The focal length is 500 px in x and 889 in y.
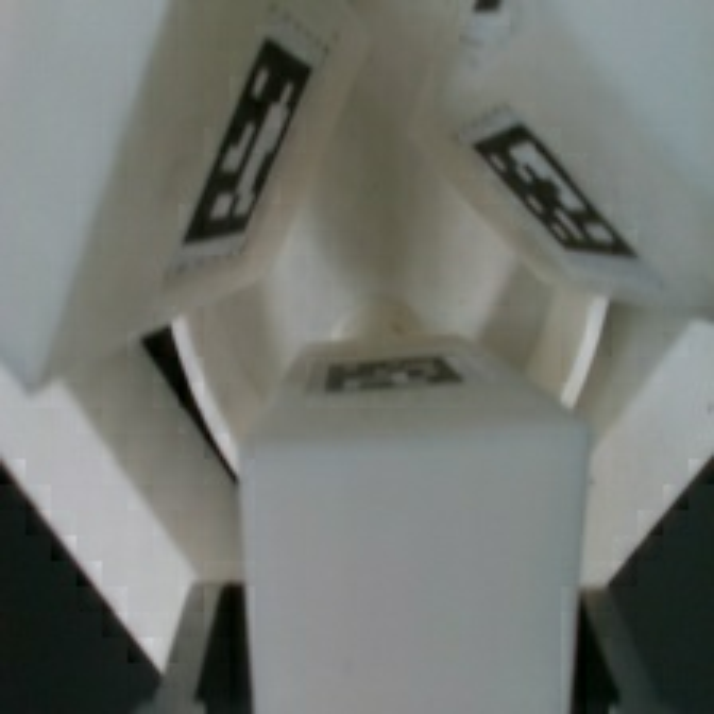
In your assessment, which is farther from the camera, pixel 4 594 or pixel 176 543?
pixel 4 594

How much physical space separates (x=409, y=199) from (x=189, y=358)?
2.42 inches

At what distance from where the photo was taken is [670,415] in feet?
0.389

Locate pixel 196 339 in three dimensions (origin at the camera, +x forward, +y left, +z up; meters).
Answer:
(0.100, 0.033, 0.001)

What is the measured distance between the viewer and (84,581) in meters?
0.164

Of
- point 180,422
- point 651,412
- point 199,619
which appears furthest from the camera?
point 180,422

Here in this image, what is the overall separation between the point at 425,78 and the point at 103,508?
100 millimetres

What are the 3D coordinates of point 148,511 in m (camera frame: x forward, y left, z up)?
(0.125, 0.053, -0.022)

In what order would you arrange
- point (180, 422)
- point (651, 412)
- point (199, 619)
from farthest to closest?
1. point (180, 422)
2. point (651, 412)
3. point (199, 619)

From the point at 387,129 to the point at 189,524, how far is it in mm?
78

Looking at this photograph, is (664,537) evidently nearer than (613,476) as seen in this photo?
No

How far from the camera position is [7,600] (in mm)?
165

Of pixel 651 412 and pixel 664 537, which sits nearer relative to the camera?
pixel 651 412

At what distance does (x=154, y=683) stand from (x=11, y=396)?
7.9 cm

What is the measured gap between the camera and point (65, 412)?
120 mm

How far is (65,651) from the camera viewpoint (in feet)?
0.557

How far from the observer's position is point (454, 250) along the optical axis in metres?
0.134

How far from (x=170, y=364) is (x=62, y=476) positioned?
1.31 inches

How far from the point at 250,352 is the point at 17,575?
97 millimetres

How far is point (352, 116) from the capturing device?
128 mm

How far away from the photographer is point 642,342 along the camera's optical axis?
11.8 centimetres

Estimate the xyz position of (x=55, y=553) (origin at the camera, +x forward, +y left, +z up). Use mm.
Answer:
(162, 98, -36)

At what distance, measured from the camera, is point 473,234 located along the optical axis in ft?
0.437
